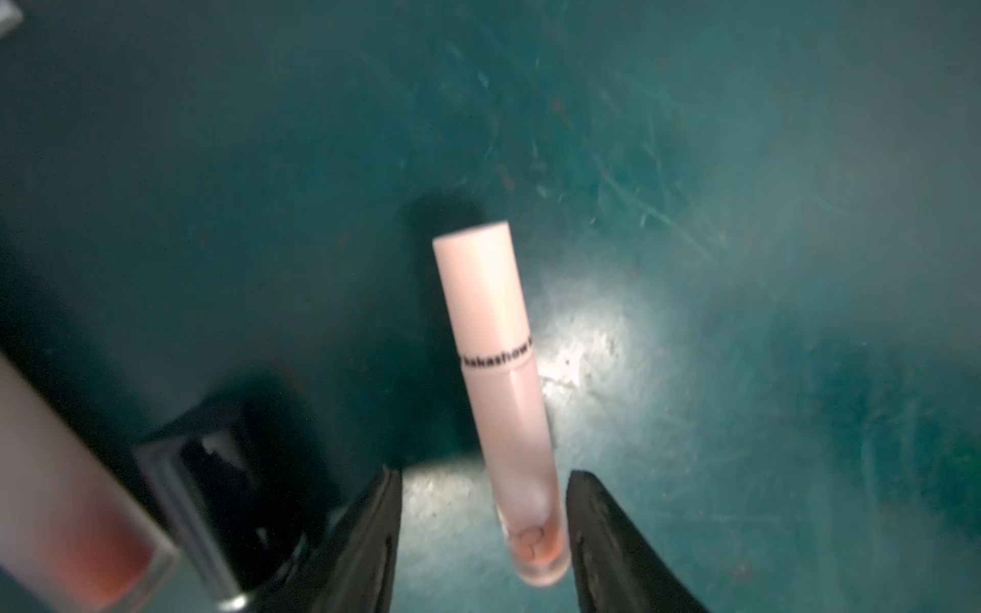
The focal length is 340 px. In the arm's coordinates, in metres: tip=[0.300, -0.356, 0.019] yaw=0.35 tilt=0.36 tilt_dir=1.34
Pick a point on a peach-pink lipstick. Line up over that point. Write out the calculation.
Peach-pink lipstick: at (493, 372)
Going straight down, the gripper lands at: (485, 491)
Gap right in the image ≈ -0.001 m
Gap up in the image ≈ 0.036 m
Image right, in the arm's axes = (cos(yaw), sin(yaw)) = (cos(0.35), sin(0.35)) = (0.939, 0.343)
Image up, in the arm's axes = (-sin(yaw), cos(yaw)) = (-0.343, 0.939)
Move = gap right * image right + gap up * image up = -0.001 * (0.939, 0.343) + 0.036 * (-0.343, 0.939) = (-0.013, 0.033) m
New position = tip + move = (0.300, -0.356) + (-0.013, 0.033) = (0.287, -0.323) m
Distance to move = sqrt((-0.013)^2 + 0.033^2) = 0.035 m
Lined up before the move (within 0.02 m)? 0.035 >= 0.02, so no
